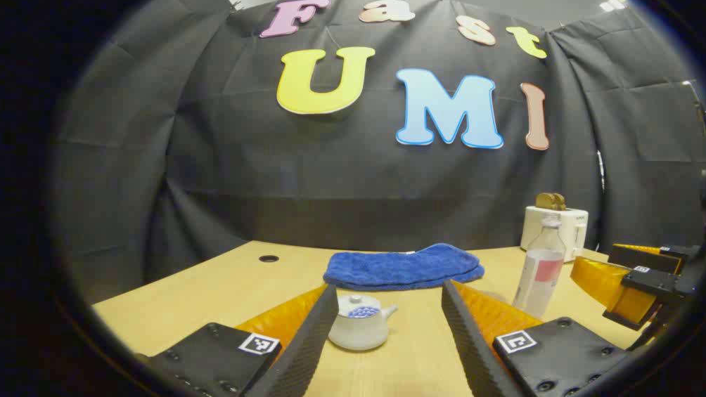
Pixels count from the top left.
### So how far away from us is the spot at (321, 291) in this picture? No need to be exact. Reply in plain English.
Seen from the camera, the spot at (321, 291) lies at a depth of 13 cm.

### So how far away from us is the spot at (391, 76) in this picture? No need to be exact. Reply in plain English.
Seen from the camera, the spot at (391, 76) lies at a depth of 67 cm.

### So how far away from us is the spot at (419, 242) in this picture? No need to be exact. Reply in plain English.
Seen from the camera, the spot at (419, 242) lies at a depth of 69 cm.

### So how far away from us is the spot at (517, 134) in this picture? No need to be exact. Reply in plain English.
Seen from the camera, the spot at (517, 134) lies at a depth of 62 cm.

### So how far away from us is the spot at (330, 43) in this picture? No need to be exact. Reply in plain English.
Seen from the camera, the spot at (330, 43) lies at a depth of 68 cm.

